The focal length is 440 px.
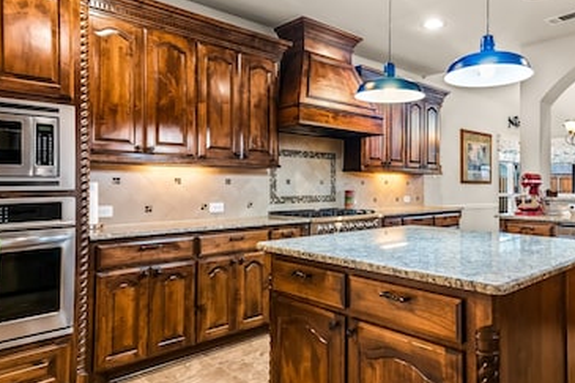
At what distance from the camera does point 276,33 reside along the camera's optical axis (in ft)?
14.1

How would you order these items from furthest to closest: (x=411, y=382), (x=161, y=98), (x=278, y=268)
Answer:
(x=161, y=98)
(x=278, y=268)
(x=411, y=382)

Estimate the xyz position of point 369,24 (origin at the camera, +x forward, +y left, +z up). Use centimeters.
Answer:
(408, -80, 160)

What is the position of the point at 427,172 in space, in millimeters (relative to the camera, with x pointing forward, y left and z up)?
(5347, -1786, 240)

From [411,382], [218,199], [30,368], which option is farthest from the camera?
[218,199]

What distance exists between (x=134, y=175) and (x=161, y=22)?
1.13m

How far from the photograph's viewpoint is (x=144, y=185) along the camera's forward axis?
360 cm

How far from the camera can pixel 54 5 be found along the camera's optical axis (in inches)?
104

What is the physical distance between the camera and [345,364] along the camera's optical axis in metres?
1.79

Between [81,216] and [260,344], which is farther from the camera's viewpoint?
[260,344]

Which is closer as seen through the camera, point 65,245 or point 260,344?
point 65,245

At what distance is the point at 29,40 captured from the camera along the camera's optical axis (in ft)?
8.42

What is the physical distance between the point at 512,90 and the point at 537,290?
21.3 ft

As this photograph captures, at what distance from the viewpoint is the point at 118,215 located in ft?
11.5

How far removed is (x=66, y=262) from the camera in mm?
2664

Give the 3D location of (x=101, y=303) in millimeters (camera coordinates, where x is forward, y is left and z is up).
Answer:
(2878, 1054, -651)

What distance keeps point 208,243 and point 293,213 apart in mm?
1108

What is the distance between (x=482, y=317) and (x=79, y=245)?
2233 millimetres

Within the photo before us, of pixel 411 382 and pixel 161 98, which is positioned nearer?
pixel 411 382

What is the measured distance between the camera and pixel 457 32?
4.12 metres

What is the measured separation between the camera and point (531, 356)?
1414mm

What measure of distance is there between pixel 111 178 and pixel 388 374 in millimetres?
2584

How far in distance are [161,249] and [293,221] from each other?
105 cm
